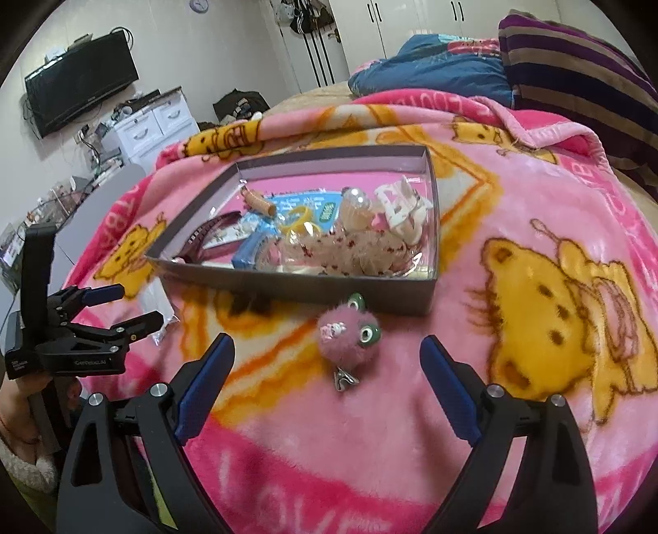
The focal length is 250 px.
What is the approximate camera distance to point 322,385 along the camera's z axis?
5.98 inches

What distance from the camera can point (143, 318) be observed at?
169mm

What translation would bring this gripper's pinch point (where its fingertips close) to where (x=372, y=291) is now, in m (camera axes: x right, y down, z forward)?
(0.028, -0.023, 0.033)

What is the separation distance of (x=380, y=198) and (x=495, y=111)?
0.370 metres

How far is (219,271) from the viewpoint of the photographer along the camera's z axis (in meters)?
0.195

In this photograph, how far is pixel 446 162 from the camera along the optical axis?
310 millimetres

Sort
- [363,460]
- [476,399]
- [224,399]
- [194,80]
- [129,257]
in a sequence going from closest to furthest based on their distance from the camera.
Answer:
[476,399] < [363,460] < [224,399] < [129,257] < [194,80]

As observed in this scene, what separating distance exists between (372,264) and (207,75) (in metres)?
2.506

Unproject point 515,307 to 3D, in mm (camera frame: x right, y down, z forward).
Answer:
(140, 27, 149)

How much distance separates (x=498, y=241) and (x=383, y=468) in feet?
0.682

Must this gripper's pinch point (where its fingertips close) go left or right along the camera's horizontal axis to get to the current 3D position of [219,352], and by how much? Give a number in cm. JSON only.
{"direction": "left", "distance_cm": 4.6}

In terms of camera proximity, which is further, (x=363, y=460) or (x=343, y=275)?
(x=343, y=275)

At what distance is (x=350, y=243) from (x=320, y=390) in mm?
97

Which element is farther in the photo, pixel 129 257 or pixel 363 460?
pixel 129 257

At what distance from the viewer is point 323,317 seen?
6.19 inches

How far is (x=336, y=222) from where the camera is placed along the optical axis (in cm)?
24.6

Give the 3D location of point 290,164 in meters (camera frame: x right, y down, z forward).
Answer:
(-0.057, -0.163, 0.358)

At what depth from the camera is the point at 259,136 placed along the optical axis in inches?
18.22

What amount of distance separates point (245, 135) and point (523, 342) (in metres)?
0.564

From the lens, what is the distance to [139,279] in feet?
0.910

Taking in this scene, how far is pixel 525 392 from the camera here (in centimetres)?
10.6

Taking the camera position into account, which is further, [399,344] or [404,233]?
[404,233]

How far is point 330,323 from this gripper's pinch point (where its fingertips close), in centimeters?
2.2

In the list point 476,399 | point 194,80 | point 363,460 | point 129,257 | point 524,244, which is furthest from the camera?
point 194,80

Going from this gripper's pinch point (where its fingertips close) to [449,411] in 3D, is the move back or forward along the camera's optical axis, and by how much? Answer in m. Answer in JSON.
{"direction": "back", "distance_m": 0.054}

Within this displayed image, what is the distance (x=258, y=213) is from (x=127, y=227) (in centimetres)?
36.1

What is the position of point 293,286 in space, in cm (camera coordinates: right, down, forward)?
(-2.4, 1.1, 18.1)
